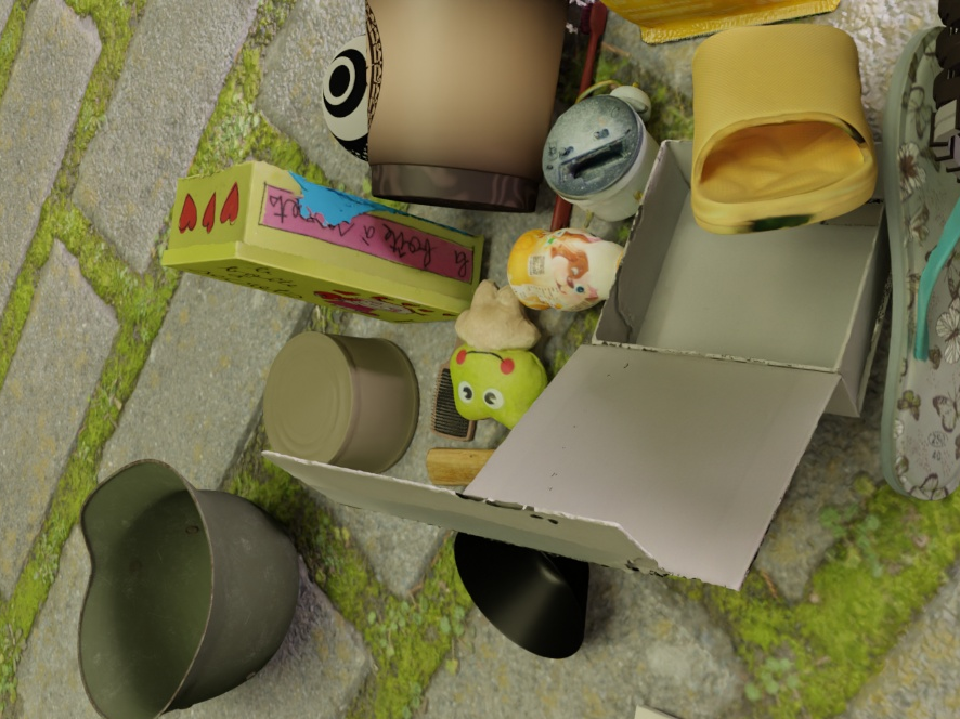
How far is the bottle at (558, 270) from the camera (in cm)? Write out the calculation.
Opposite edges: (507, 269), (618, 269)
Physical span: about 8.3 cm
Span in pixels = 618 - 507 = 111 px
Focal length: about 990 px
Depth = focal length * physical span / span in pixels = 990 * 8.3 / 111 = 74.0 cm
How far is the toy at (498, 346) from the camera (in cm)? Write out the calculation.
Opposite edges: (506, 286), (506, 428)
Physical span: about 11.4 cm
Span in pixels = 428 - 286 = 142 px
Depth = focal length * physical span / span in pixels = 990 * 11.4 / 142 = 79.5 cm
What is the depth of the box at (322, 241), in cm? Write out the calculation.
Opposite edges: (174, 203), (481, 278)
Physical span: about 25.2 cm
Span in pixels = sqrt((481 - 174)^2 + (278 - 203)^2) = 316 px
Depth = focal length * physical span / span in pixels = 990 * 25.2 / 316 = 78.9 cm
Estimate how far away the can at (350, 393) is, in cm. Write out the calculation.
Opposite edges: (261, 401), (419, 401)
Physical span: about 14.2 cm
Span in pixels = 419 - 261 = 158 px
Depth = focal length * physical span / span in pixels = 990 * 14.2 / 158 = 89.0 cm
